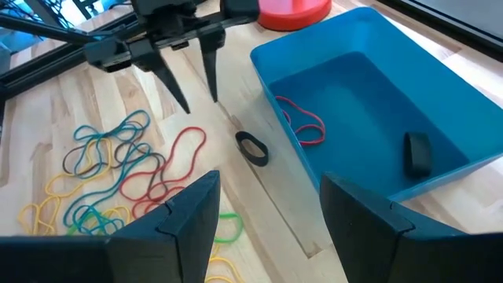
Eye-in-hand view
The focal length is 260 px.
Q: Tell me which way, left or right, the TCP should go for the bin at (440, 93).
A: right
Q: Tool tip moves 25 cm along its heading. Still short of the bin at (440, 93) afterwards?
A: no
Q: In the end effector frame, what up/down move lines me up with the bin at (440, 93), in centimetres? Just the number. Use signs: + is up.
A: 0.4
